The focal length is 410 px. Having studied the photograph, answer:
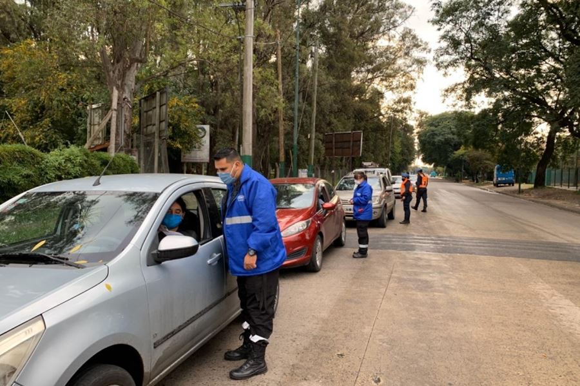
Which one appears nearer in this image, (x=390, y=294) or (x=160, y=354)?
(x=160, y=354)

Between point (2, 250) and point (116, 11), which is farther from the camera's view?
point (116, 11)

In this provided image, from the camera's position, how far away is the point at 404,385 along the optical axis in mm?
3318

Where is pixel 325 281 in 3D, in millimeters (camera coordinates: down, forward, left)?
(1388, 6434, -562)

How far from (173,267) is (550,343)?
3790 millimetres

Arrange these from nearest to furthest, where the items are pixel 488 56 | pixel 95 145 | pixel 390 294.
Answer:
pixel 390 294
pixel 95 145
pixel 488 56

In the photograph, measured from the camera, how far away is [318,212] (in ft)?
23.7

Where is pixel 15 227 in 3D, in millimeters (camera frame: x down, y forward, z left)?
(260, 3113, 2086)

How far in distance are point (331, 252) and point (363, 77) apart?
3206 centimetres

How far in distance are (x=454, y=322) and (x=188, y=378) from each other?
9.87 ft

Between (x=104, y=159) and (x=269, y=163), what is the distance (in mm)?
24320

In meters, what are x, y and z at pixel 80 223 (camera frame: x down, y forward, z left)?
(0.23, 2.99, 1.53)

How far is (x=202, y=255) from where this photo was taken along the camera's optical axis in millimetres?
3377

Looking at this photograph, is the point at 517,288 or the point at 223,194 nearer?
the point at 223,194

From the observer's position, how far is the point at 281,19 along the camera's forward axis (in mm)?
23438

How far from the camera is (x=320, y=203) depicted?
24.7ft

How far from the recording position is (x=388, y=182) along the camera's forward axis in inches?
573

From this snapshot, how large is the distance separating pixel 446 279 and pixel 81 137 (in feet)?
63.6

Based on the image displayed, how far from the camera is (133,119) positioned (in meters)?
19.2

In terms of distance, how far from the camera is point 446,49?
1117 inches

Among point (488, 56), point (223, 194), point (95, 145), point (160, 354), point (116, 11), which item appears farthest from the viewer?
point (488, 56)

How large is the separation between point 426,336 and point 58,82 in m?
16.8

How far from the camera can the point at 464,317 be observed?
15.9 ft
